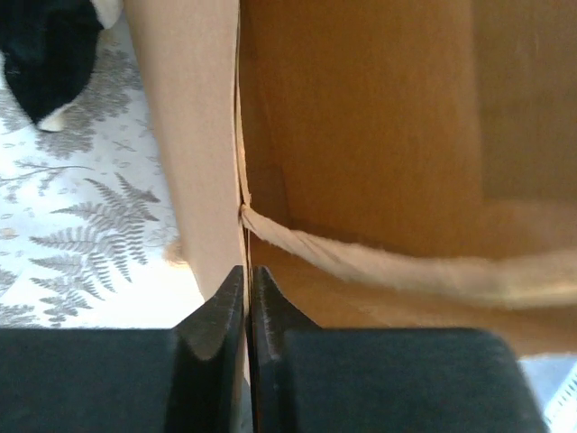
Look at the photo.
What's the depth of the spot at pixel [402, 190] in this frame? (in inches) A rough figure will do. The camera is 9 inches from the spot at pixel [402, 190].
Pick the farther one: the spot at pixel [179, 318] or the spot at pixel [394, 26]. the spot at pixel [179, 318]
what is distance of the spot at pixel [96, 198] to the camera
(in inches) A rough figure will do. The spot at pixel [96, 198] sits about 14 inches away.
